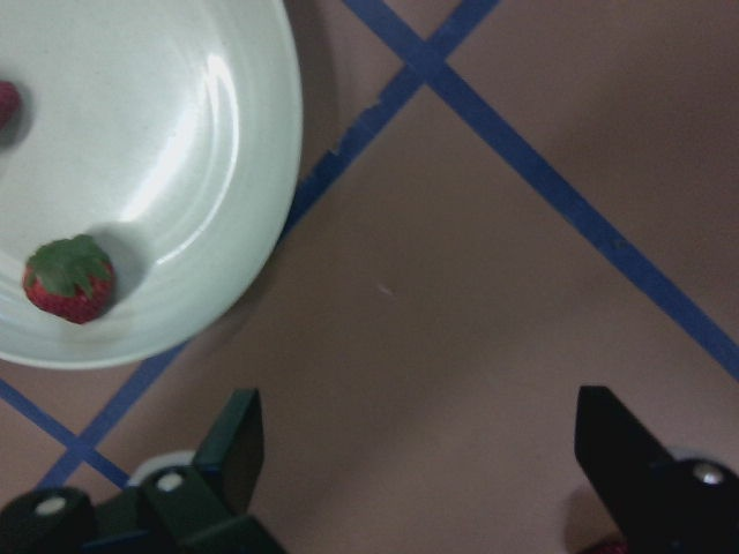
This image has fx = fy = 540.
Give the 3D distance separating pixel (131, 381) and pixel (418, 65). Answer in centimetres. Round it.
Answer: 19 centimeters
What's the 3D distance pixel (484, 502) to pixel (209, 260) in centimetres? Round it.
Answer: About 16 centimeters, straight-line.
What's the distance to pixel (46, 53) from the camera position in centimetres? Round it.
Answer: Estimated at 20 centimeters.
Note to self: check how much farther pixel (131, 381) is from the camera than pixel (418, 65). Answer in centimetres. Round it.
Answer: by 6 centimeters
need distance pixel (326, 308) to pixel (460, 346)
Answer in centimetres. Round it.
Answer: I get 6 centimeters.
